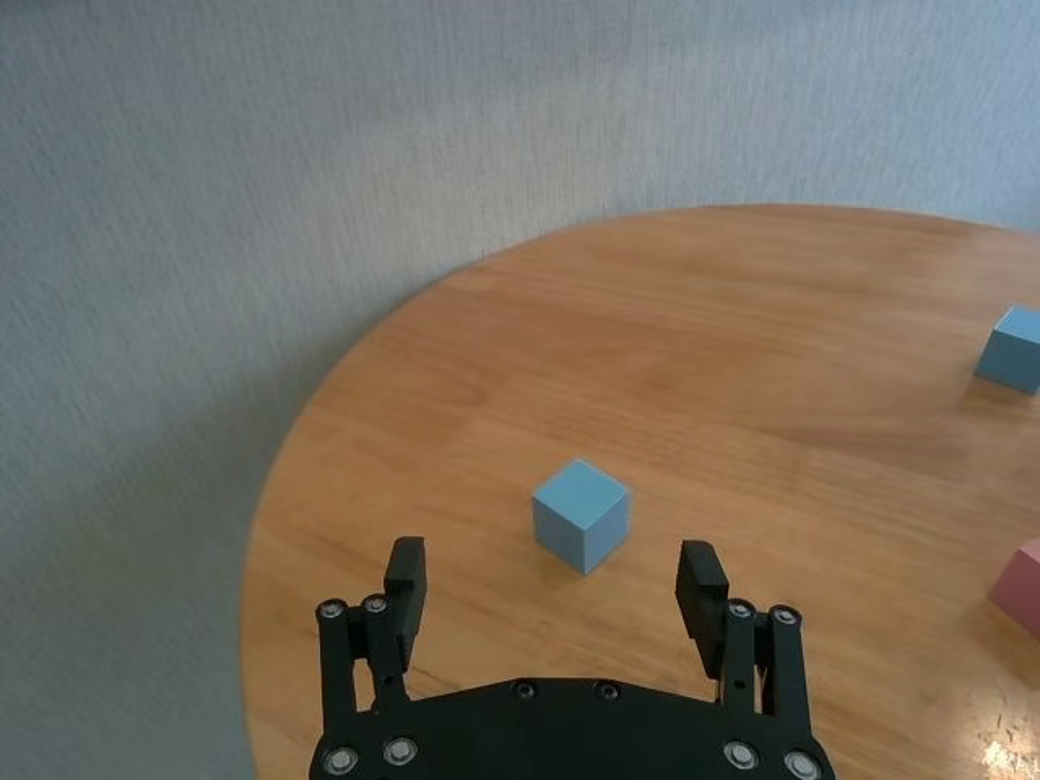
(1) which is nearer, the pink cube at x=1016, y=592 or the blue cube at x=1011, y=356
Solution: The pink cube.
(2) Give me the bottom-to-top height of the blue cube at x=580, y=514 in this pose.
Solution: Approximately 3.1 centimeters.
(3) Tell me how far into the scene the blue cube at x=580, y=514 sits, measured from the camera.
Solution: Approximately 26.0 centimeters.
